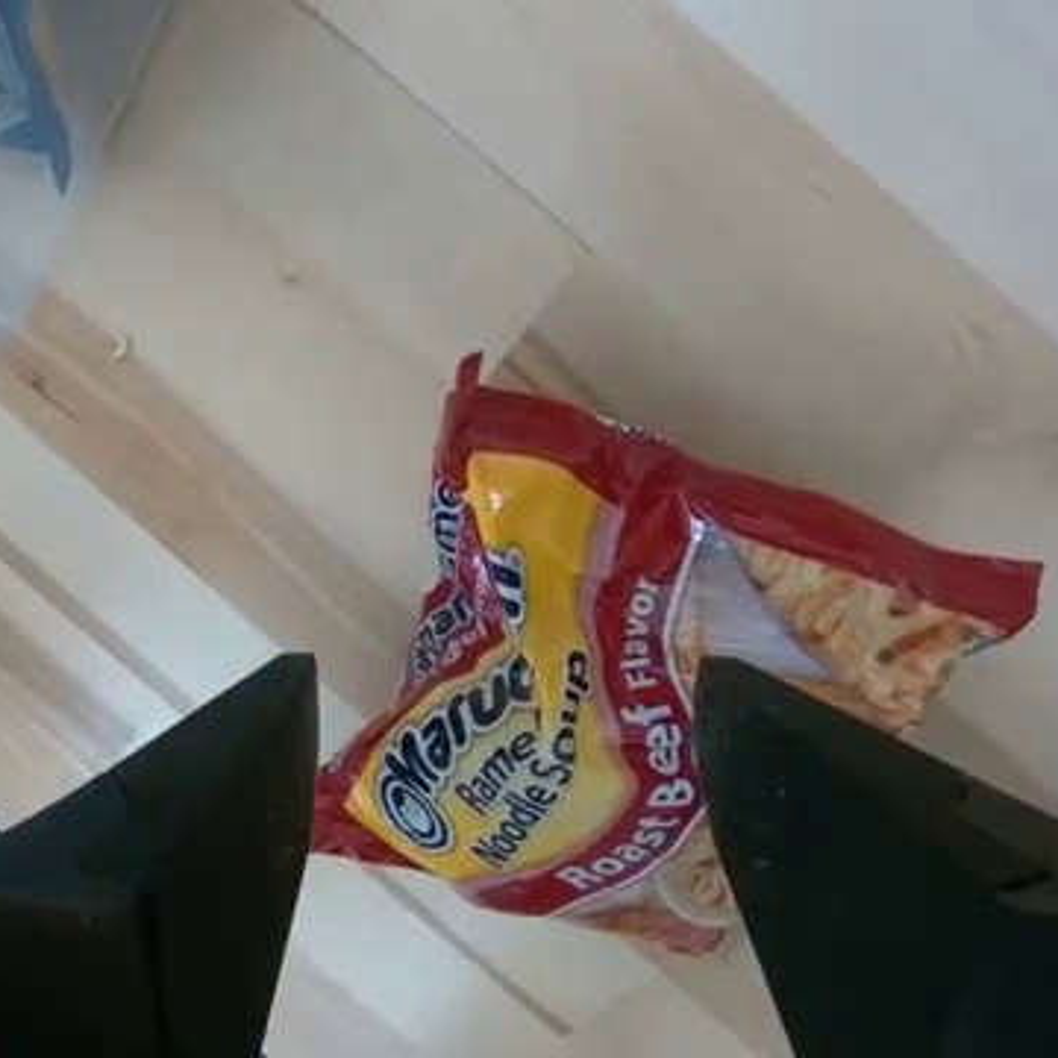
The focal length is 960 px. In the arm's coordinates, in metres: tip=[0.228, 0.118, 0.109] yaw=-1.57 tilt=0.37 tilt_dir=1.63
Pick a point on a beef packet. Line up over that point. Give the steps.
Beef packet: at (639, 559)
Where the gripper would land: (610, 528)
Error right in the image: about 0.005 m
Error up in the image: about -0.005 m
Image right, in the arm's axes = (cos(yaw), sin(yaw)) = (cos(-1.57), sin(-1.57)) = (0.001, -1.000)
Image up, in the arm's axes = (-sin(yaw), cos(yaw)) = (1.000, 0.001)
Move = error right * image right + error up * image up = 0.005 * (0.001, -1.000) + (-0.005) * (1.000, 0.001) = (-0.005, -0.005) m
Goal = tip + move = (0.228, 0.118) + (-0.005, -0.005) = (0.223, 0.113) m
Length of the move = sqrt((-0.005)^2 + (-0.005)^2) = 0.007 m
Lined up already (within 0.02 m)? 0.007 < 0.02, so yes
